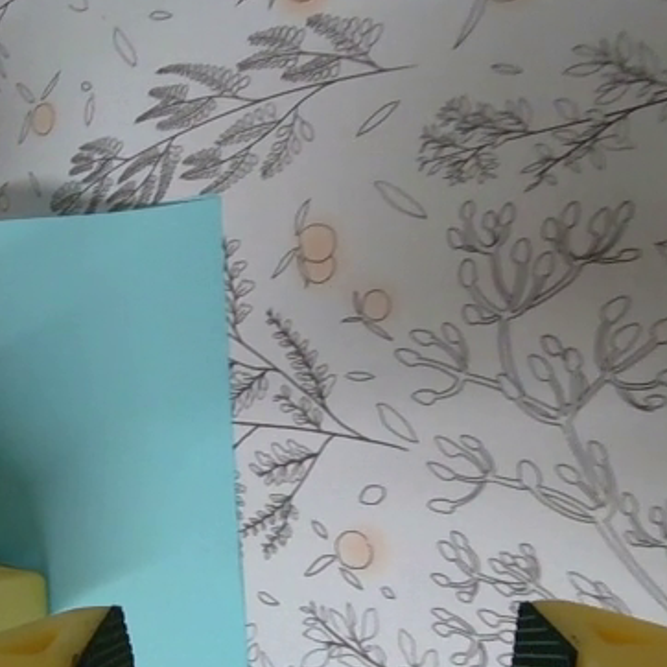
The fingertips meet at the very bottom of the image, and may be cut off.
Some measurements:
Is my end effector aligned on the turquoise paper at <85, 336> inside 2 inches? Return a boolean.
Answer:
False
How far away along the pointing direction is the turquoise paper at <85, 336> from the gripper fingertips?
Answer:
11.2 centimeters.
